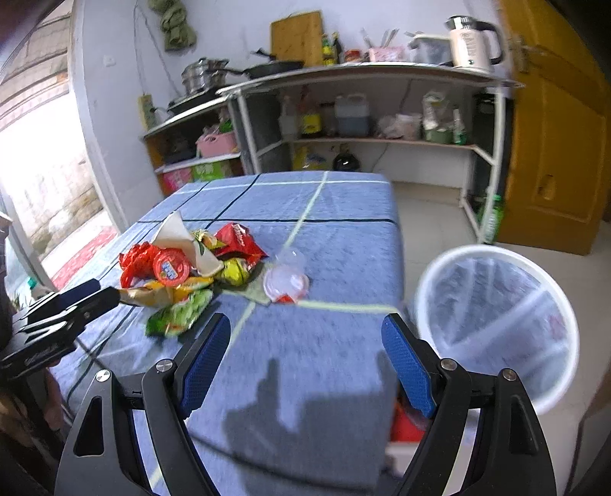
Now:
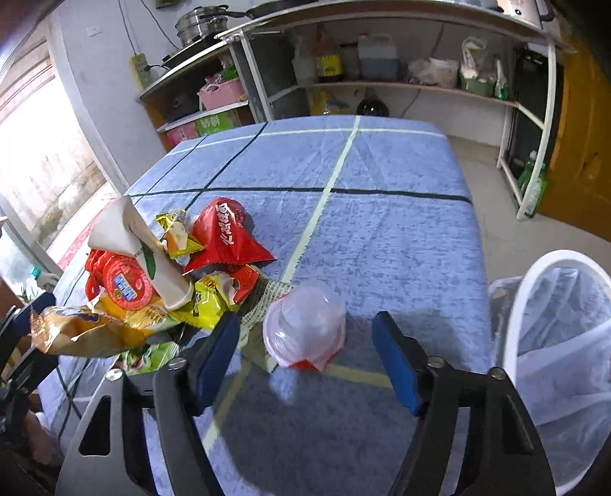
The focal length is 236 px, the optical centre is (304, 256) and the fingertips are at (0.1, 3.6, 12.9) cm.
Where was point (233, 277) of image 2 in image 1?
[245, 259]
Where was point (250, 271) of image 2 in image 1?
[255, 258]
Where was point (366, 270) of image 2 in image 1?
[321, 258]
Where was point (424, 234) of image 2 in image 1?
[357, 240]
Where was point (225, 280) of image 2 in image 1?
[241, 259]
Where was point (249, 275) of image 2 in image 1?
[254, 259]
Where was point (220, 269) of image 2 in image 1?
[238, 256]
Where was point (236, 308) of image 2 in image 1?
[247, 274]
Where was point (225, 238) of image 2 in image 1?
[239, 242]
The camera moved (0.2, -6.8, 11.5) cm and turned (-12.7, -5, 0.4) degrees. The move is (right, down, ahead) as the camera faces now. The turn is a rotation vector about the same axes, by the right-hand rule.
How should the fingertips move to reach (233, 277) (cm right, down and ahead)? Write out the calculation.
Match in image 1: (245, 259)
Lens distortion: small
Without the rotation = (245, 259) rotated by (12.7, 5, -0.4) degrees = (265, 207)
Shift in y = 207 - 277 = -70 px
Pixels from centre = 207 - 256 = -49 px
Depth = (focal length * move down - pixels from centre * move ahead) / shift = (236 * (-6.8) - (-49) * 11.5) / (-70) = (-1604.8 - (-563.5)) / (-70) = -1041.3 / (-70) = 14.9 cm
Right of the camera = (x - centre x) * depth / focal length = (233 - 304) * 14.9 / 236 = -4.5 cm
Down from the camera = (y - centre y) * depth / focal length = (277 - 256) * 14.9 / 236 = 1.3 cm
From the fingertips = (right, down, depth) - fingertips = (-4.5, 1.3, 14.9) - (0.1, 3.6, 12.9) = (-4.6, -2.3, 2.0) cm
Would the fingertips close on that exact spot? no
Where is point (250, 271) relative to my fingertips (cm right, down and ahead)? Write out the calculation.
Match in image 1: (255, 258)
Lens distortion: small
Without the rotation = (255, 258) rotated by (12.7, 5, -0.4) degrees = (275, 206)
Shift in y = 206 - 271 = -65 px
Pixels from centre = 206 - 256 = -50 px
Depth = (focal length * move down - pixels from centre * move ahead) / shift = (236 * (-6.8) - (-50) * 11.5) / (-65) = (-1604.8 - (-575)) / (-65) = -1029.8 / (-65) = 15.8 cm
Right of the camera = (x - centre x) * depth / focal length = (250 - 304) * 15.8 / 236 = -3.6 cm
Down from the camera = (y - centre y) * depth / focal length = (271 - 256) * 15.8 / 236 = 1.0 cm
From the fingertips = (right, down, depth) - fingertips = (-3.6, 1.0, 15.8) - (0.1, 3.6, 12.9) = (-3.7, -2.6, 2.9) cm
Would the fingertips close on that exact spot? no
